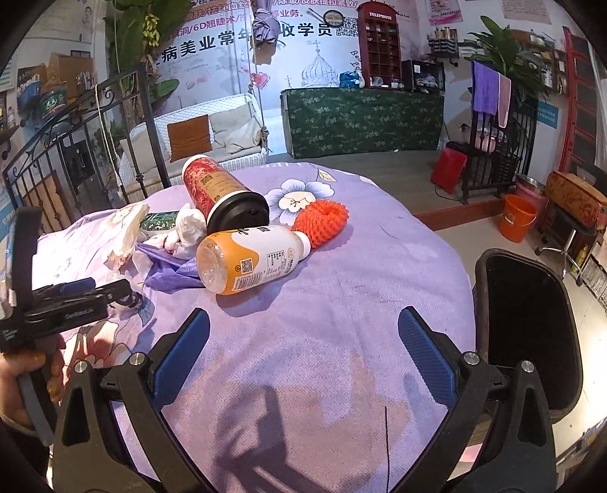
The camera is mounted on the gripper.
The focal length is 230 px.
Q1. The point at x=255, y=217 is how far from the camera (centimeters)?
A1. 29 centimeters

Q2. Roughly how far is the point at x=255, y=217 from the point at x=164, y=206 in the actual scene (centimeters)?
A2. 30 centimeters

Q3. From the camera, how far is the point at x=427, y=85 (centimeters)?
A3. 205 centimeters

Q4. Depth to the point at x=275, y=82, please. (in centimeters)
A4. 211 centimeters

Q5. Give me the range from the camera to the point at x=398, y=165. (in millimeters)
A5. 1968 millimeters

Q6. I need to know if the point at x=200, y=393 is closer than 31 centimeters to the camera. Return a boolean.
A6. true

